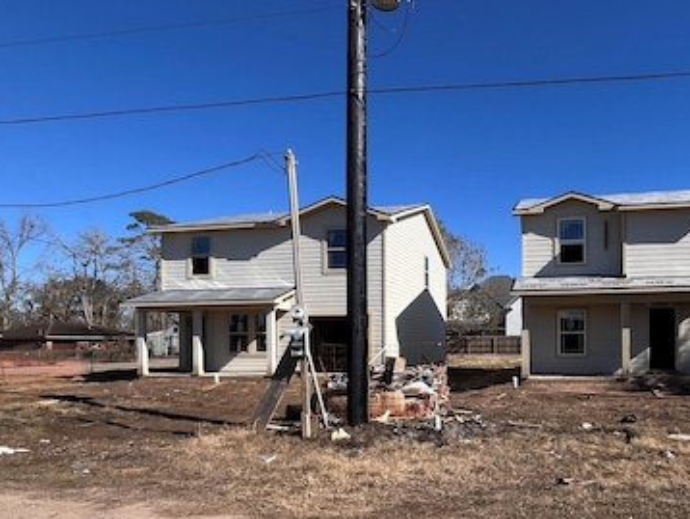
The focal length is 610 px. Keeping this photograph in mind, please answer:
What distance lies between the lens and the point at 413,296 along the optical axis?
76.1ft

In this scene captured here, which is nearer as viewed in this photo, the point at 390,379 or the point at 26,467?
the point at 26,467

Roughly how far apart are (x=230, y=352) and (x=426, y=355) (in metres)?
7.28

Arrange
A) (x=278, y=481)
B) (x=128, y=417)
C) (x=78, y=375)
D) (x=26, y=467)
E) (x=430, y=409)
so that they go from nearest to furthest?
(x=278, y=481), (x=26, y=467), (x=430, y=409), (x=128, y=417), (x=78, y=375)

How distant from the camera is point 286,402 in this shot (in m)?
13.2

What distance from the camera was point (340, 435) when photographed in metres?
8.73

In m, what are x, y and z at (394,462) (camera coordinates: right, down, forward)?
(0.60, 2.47, 7.20)

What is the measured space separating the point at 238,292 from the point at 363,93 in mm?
13518

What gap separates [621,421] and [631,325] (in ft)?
28.1

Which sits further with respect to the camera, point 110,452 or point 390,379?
point 390,379

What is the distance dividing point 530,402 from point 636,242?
310 inches

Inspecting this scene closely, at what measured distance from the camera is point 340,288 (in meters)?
20.9

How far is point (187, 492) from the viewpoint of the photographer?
637 cm

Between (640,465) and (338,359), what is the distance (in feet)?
51.0

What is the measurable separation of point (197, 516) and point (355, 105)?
21.2 ft

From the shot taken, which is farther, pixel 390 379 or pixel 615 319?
pixel 615 319

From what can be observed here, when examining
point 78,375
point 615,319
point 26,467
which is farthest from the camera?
point 78,375

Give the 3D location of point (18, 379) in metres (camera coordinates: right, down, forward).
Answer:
(-12.25, 4.76, 25.49)

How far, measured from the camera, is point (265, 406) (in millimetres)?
10149

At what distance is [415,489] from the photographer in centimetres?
603

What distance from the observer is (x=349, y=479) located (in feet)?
21.3

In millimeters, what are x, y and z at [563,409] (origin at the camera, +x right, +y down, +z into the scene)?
(4421, 3035, 11555)

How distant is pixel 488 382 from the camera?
58.8 feet
